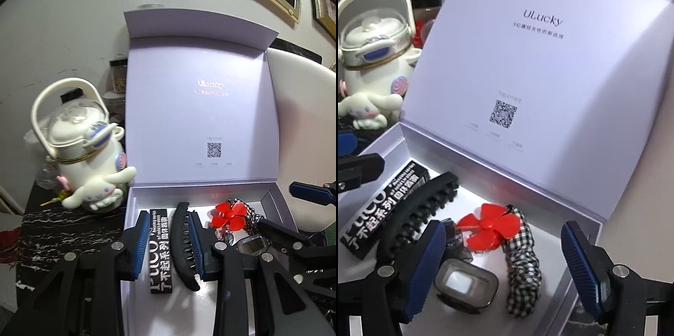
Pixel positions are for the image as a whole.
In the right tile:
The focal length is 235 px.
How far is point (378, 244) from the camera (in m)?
0.182
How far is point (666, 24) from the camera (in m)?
0.129
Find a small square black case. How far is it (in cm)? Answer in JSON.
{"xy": [466, 285], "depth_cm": 14.4}
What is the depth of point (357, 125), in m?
0.222
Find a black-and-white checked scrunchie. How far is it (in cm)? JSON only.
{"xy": [523, 267], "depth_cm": 16.5}
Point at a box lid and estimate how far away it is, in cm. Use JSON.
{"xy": [545, 62], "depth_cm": 16.9}
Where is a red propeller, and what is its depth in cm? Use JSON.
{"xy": [489, 225], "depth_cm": 18.8}
